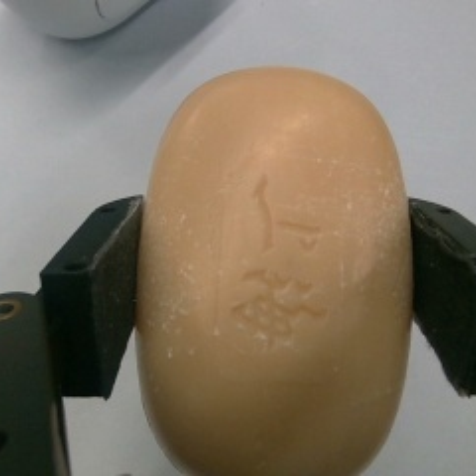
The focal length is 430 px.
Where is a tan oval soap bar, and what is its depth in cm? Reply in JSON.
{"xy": [274, 316], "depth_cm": 8.1}
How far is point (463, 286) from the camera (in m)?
0.079
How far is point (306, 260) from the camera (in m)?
0.083
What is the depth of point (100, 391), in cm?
7.9
